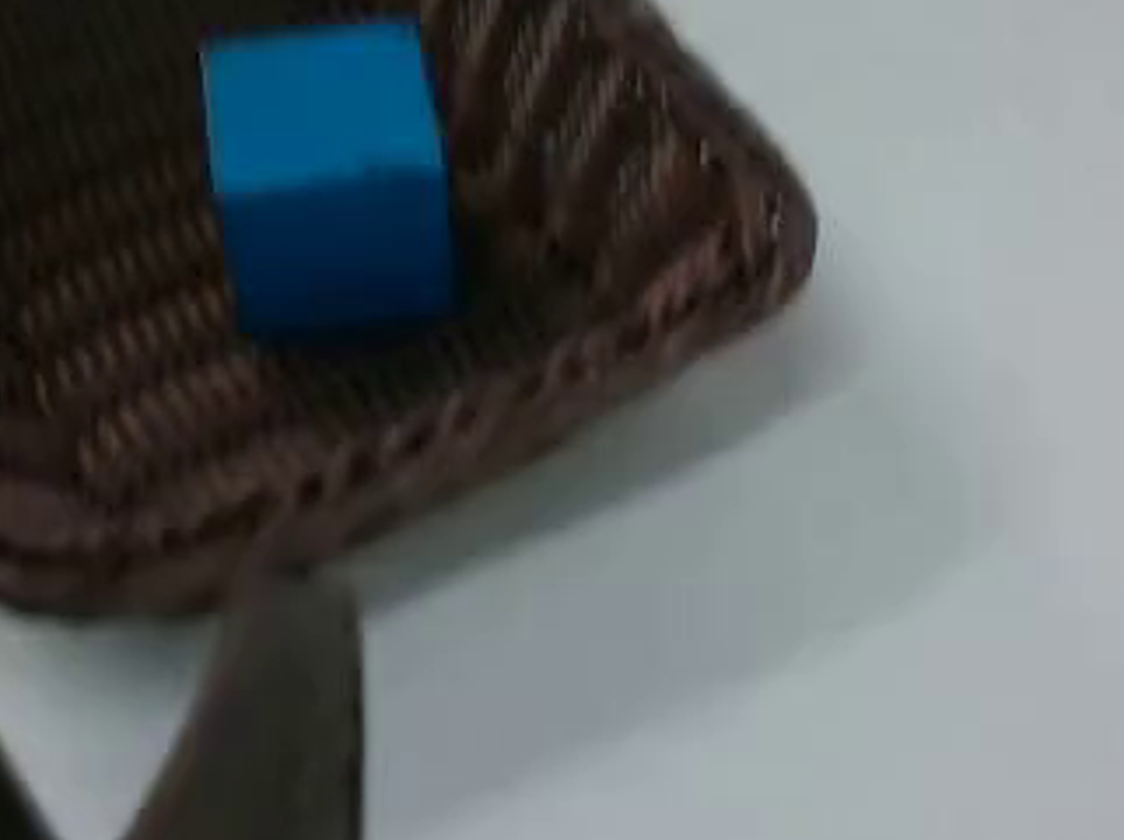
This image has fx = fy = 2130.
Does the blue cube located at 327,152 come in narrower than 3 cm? no
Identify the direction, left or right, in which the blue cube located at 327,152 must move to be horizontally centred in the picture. right
